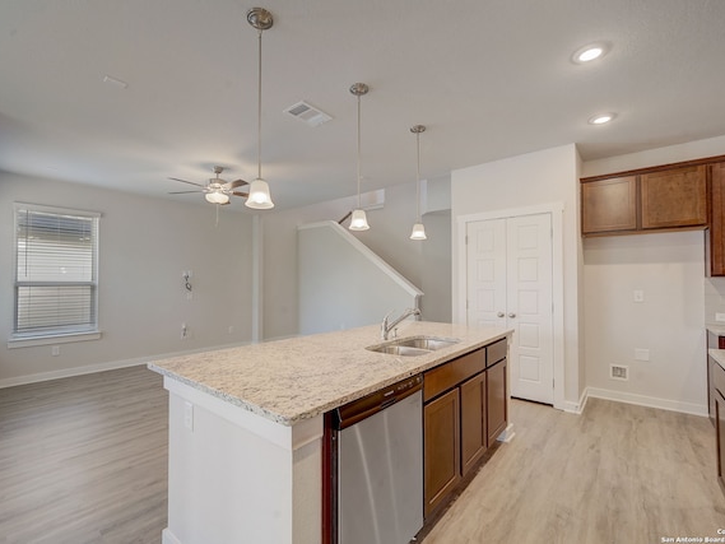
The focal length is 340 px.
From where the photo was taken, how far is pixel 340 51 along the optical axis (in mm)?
2088

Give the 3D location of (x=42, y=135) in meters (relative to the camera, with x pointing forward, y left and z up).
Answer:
(3.29, 3.10, 1.32)

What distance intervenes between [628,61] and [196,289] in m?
6.44

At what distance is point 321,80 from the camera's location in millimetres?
2399

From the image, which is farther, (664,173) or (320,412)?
(664,173)

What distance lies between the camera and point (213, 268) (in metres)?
6.46

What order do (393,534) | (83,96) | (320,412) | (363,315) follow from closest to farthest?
1. (320,412)
2. (393,534)
3. (83,96)
4. (363,315)

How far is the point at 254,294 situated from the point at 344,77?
5476 millimetres

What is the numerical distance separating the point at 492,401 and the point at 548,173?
8.28 feet

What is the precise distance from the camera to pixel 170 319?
5.81 meters

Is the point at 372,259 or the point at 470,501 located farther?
the point at 372,259

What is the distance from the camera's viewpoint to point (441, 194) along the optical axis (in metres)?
5.61

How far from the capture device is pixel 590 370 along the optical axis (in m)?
3.91

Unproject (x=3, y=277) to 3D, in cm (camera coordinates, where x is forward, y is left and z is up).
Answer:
(427, 452, -6)

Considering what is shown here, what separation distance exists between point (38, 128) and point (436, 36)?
3.61 meters

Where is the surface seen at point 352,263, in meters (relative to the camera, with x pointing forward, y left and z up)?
(6.57, 0.20, 0.17)

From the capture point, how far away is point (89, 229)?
502 centimetres

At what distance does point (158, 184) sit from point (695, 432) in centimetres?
671

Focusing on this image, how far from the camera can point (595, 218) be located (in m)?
3.58

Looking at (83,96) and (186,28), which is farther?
(83,96)

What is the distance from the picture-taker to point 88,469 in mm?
2444

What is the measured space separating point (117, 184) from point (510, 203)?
17.5 ft

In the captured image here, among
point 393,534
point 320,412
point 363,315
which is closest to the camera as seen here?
point 320,412
